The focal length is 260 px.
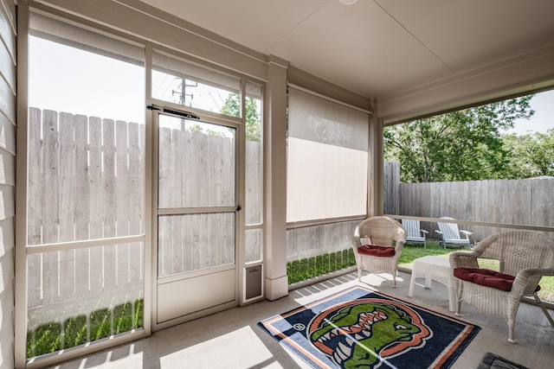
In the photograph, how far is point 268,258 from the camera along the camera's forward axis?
313cm

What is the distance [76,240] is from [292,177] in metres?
2.30

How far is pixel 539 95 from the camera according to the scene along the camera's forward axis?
3150mm

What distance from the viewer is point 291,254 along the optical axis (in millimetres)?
3482

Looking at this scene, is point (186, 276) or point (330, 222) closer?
point (186, 276)

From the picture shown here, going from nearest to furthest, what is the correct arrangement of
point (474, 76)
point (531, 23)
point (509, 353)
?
1. point (509, 353)
2. point (531, 23)
3. point (474, 76)

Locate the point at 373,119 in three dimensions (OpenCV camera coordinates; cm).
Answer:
(170, -114, 453)

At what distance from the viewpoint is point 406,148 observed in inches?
179

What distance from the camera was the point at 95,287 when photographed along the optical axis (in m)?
2.12

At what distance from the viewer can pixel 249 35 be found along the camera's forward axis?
2717 millimetres

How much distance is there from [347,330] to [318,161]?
7.00 feet

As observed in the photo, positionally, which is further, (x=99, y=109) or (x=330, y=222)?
(x=330, y=222)

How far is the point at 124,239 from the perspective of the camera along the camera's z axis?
2.22 meters

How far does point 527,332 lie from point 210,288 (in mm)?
3075

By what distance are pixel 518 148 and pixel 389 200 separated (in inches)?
72.3

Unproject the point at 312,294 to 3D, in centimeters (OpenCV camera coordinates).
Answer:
(45, 140, 326)

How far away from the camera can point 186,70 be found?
2648 mm

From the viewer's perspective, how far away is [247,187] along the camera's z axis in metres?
3.06

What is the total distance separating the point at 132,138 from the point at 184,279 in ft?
4.72

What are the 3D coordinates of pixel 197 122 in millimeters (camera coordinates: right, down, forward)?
(-829, -652, 2691)

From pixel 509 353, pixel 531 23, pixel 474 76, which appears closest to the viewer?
pixel 509 353

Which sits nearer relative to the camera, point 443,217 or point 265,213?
point 265,213

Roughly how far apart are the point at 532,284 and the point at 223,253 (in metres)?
2.94
